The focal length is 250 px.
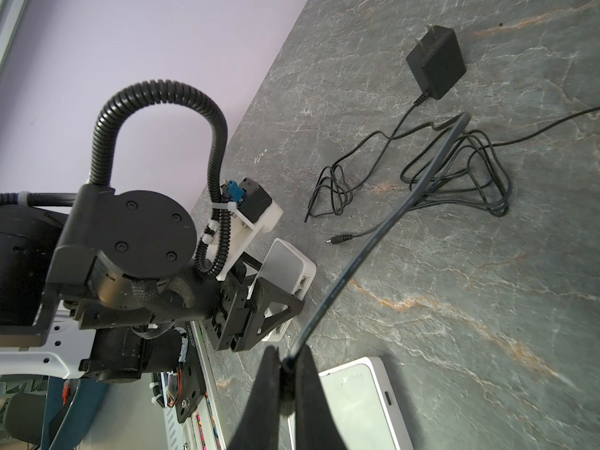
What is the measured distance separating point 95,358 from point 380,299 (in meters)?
0.37

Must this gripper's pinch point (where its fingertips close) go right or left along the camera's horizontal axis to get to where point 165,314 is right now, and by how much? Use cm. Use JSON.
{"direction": "left", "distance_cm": 10.3}

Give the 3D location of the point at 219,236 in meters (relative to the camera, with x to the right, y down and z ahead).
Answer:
(-0.068, 0.008, 0.207)

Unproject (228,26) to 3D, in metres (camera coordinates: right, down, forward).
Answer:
(-0.153, -0.400, 0.518)

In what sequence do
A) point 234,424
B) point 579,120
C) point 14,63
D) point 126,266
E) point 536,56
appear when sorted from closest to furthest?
1. point 126,266
2. point 579,120
3. point 536,56
4. point 234,424
5. point 14,63

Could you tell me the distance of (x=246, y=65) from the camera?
1.878ft

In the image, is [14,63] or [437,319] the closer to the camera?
[437,319]

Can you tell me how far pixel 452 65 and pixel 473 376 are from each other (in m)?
0.25

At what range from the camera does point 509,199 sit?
0.20 m

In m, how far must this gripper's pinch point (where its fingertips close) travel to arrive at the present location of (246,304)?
0.15

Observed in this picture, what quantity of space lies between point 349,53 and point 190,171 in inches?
17.35

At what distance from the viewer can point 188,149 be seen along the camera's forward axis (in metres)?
0.59

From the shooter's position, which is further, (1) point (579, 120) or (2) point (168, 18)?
(2) point (168, 18)

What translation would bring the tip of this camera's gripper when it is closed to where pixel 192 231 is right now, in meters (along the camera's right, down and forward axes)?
(-0.069, -0.043, 0.076)

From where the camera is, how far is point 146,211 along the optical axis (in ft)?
0.52

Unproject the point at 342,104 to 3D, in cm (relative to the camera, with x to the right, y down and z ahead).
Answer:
(5.9, -16.2, 36.0)

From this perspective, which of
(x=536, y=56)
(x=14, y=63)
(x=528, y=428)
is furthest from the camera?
(x=14, y=63)

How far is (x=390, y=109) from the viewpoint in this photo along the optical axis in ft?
0.99

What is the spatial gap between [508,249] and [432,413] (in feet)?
0.42

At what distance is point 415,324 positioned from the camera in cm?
22.3

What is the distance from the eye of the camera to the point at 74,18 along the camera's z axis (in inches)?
15.51

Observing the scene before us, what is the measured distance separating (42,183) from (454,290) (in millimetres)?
703

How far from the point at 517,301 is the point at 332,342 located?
0.512ft

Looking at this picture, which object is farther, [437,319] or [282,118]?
[282,118]

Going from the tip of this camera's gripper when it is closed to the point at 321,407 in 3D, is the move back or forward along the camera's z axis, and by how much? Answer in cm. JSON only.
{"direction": "back", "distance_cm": 2.9}

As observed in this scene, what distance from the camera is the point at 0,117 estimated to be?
1.315 ft

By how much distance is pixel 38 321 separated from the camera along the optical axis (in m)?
0.15
